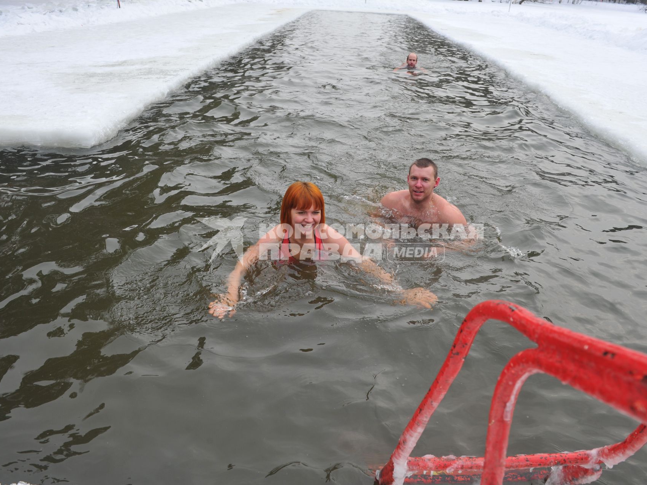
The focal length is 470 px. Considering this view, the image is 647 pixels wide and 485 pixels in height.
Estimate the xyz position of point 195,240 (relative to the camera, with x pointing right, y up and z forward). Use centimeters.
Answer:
(-120, 2, 448)

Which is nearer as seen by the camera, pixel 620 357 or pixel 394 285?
pixel 620 357

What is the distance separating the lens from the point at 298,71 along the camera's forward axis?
38.5ft

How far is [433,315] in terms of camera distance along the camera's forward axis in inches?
144

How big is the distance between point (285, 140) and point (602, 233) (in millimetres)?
4421

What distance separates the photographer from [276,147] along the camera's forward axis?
687 cm

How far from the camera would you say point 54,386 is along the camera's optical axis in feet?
9.49

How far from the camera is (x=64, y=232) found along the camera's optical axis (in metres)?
4.43

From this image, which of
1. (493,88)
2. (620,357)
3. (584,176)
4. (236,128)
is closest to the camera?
(620,357)

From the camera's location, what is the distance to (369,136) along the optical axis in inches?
296

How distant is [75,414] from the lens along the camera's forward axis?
8.92ft

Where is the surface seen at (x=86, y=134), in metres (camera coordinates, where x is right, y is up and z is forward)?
(-3.09, 1.41, 6.28)

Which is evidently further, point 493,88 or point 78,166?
point 493,88

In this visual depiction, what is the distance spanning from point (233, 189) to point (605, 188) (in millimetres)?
4586

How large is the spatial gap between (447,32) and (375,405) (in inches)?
754

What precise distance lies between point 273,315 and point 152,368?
93 centimetres

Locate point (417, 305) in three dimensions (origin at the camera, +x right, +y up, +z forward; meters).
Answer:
(0.75, -0.50, 3.73)

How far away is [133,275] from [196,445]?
177 cm

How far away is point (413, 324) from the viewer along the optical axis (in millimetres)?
3540

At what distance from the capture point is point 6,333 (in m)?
3.24

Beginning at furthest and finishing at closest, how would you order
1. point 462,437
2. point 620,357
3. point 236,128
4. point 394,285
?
point 236,128 > point 394,285 > point 462,437 > point 620,357

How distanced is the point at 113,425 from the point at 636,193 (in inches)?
238

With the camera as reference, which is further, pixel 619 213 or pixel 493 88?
pixel 493 88
